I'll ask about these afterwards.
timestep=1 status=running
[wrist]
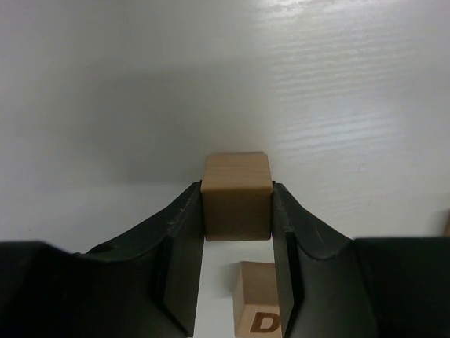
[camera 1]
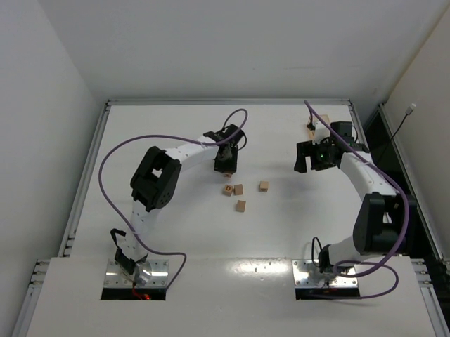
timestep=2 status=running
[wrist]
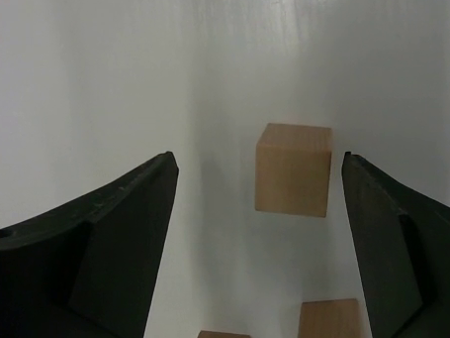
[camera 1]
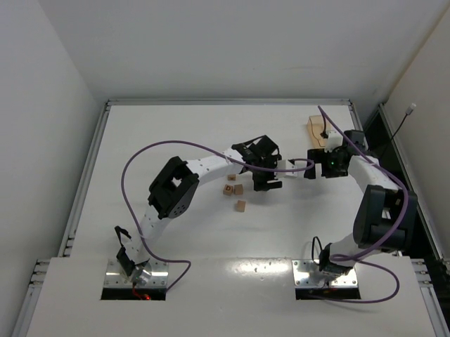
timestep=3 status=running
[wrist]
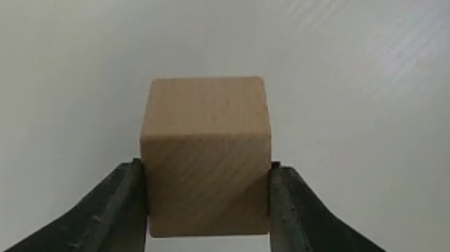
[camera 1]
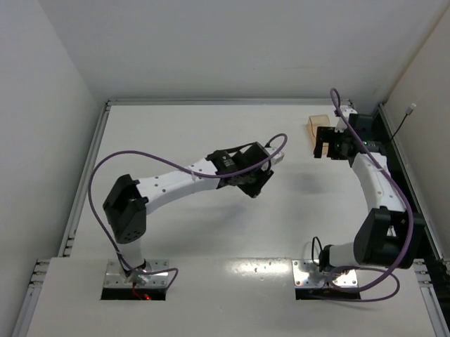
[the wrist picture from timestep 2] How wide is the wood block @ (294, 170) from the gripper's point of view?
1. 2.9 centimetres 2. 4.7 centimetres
1
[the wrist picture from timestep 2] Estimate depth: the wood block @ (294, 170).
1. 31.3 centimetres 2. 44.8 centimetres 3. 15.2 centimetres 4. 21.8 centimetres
3
